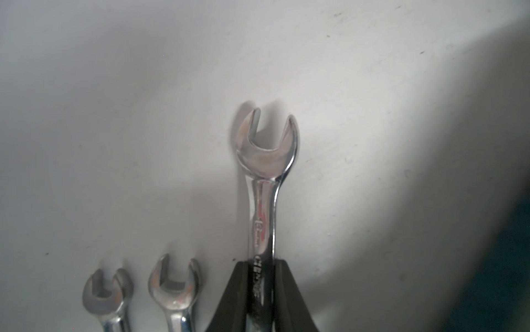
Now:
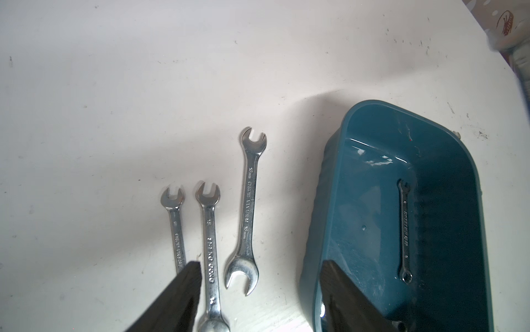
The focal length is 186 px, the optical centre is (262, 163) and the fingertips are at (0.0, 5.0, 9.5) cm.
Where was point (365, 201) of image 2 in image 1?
out of view
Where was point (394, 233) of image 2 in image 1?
out of view
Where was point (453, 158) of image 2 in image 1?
out of view
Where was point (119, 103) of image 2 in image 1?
out of view
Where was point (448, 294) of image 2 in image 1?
out of view
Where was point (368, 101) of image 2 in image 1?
out of view
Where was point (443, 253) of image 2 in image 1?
out of view
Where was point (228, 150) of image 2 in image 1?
[212, 171]
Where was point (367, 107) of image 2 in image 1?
out of view
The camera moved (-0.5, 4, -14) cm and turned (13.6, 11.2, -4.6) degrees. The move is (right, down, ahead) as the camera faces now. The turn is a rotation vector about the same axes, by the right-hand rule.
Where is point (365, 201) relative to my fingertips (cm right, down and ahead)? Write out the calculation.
In image 1: out of view, so can't triangulate
Depth by eye ~ 24.3 cm
Right of the camera ~ 13.5 cm
Down from the camera ~ 4.7 cm
From the fingertips = (right, down, depth) - fingertips = (13.5, 4.7, 24.3) - (0.0, 5.0, 9.5) = (13.5, -0.3, 14.8) cm
Would closing now pinch that exact spot? no
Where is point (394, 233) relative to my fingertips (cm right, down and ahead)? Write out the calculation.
In image 1: out of view, so can't triangulate
Depth by eye ~ 24.0 cm
Right of the camera ~ 17.1 cm
Down from the camera ~ 8.5 cm
From the fingertips = (right, down, depth) - fingertips = (17.1, 8.5, 24.0) - (0.0, 5.0, 9.5) = (17.1, 3.5, 14.5) cm
Would closing now pinch that exact spot? no
